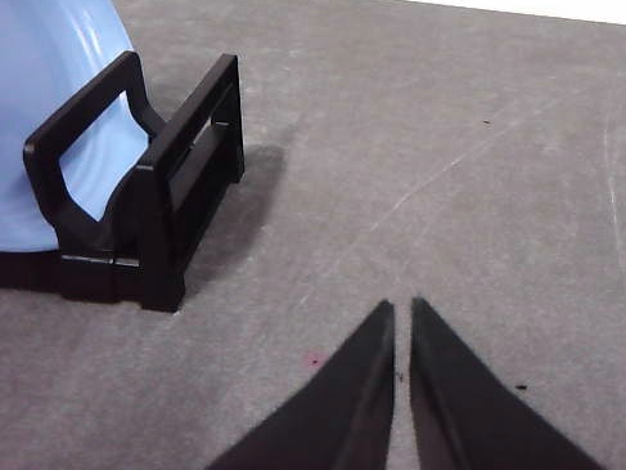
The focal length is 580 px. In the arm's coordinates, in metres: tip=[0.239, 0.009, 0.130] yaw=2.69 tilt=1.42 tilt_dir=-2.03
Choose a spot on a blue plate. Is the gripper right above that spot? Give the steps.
Blue plate: at (52, 27)
Where the gripper would land: below the image
Gap right in the image: about -0.197 m
Gap up in the image: about 0.237 m
Image right, in the arm's axes = (cos(yaw), sin(yaw)) = (cos(2.69), sin(2.69)) = (-0.900, 0.436)
Image up, in the arm's axes = (-sin(yaw), cos(yaw)) = (-0.436, -0.900)
Move = gap right * image right + gap up * image up = -0.197 * (-0.900, 0.436) + 0.237 * (-0.436, -0.900) = (0.074, -0.299) m
Goal = tip + move = (0.239, 0.009) + (0.074, -0.299) = (0.313, -0.290) m
Length of the move = sqrt(0.074^2 + (-0.299)^2) = 0.308 m
Lined up (within 0.02 m)? 0.308 >= 0.02, so no
